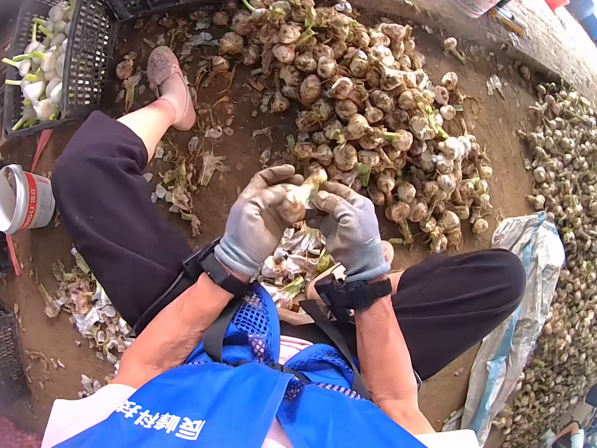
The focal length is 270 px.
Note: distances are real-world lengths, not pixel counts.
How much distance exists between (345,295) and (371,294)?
0.04 m

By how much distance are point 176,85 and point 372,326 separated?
62.1 centimetres

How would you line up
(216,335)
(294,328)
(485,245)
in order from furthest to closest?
(485,245) → (294,328) → (216,335)

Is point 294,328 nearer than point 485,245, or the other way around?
point 294,328

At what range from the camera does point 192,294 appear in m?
0.30

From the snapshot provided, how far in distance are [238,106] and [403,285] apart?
55.6cm

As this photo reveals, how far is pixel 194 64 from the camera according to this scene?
22.15 inches

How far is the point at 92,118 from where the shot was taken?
0.906ft

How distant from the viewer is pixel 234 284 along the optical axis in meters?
0.34

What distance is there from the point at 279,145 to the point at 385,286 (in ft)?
1.47

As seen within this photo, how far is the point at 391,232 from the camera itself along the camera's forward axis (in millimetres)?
669

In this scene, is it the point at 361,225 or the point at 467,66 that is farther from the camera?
the point at 467,66

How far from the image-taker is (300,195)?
340 mm

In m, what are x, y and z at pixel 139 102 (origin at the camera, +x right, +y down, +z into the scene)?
(-0.432, -0.332, 0.574)

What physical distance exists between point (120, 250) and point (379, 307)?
32.6 cm

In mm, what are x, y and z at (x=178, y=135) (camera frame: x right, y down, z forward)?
(-315, -233, 619)

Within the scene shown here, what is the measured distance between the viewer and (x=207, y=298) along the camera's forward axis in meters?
0.30

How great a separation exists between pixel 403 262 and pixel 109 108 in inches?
36.47

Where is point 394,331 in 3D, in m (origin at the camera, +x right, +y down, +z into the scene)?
(0.125, 0.139, 0.310)

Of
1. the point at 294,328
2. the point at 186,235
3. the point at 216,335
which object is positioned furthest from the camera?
the point at 186,235

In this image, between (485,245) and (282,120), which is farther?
(485,245)

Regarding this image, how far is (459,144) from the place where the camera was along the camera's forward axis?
0.56 meters

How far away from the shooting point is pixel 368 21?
62.8 centimetres
